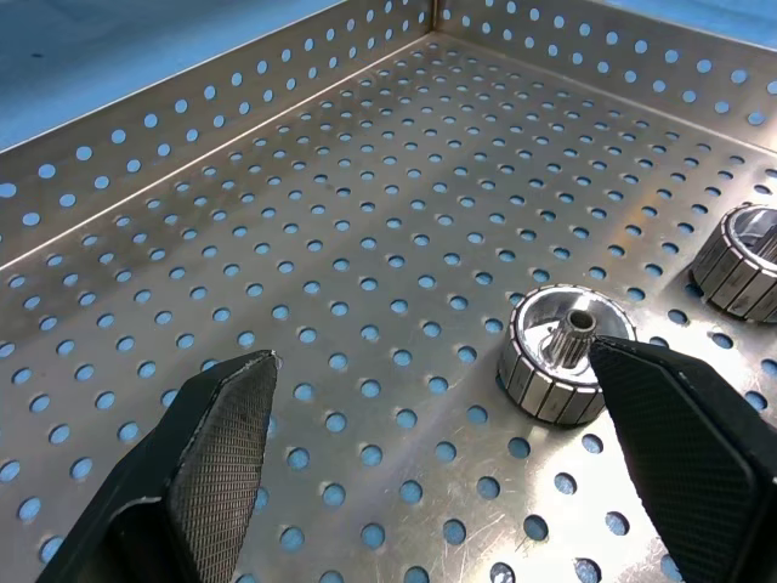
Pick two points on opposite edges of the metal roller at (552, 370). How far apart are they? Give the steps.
Real span ≈ 4.5 cm
Endpoints: (532, 416), (589, 290)
Span in pixels = sqrt((589 - 532)^2 + (416 - 290)^2) = 138 px
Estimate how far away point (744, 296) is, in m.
0.174
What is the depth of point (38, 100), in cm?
26.5
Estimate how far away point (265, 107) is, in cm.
25.9
